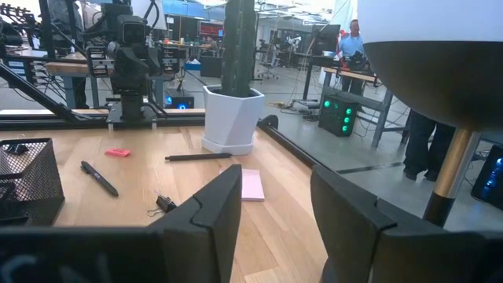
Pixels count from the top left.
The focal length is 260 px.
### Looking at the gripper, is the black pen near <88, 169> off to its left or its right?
Left.

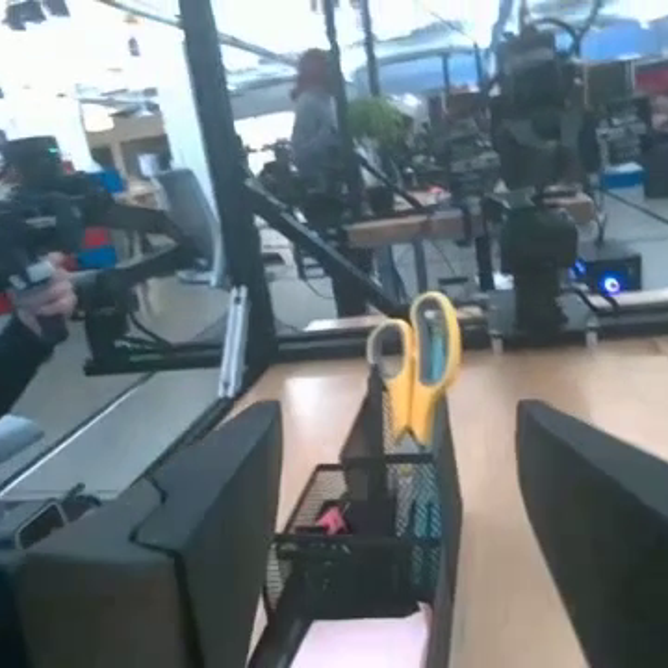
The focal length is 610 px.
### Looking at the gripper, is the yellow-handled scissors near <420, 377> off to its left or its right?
Right.

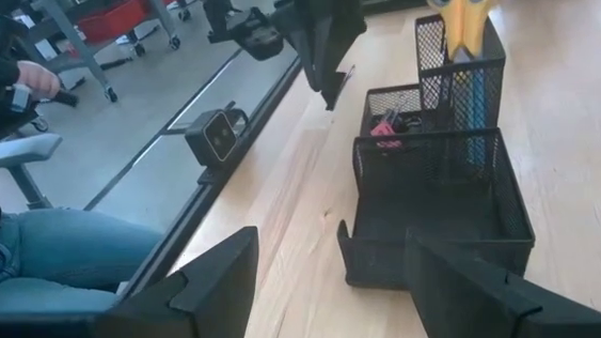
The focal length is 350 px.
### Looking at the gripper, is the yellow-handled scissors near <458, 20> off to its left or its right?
Right.

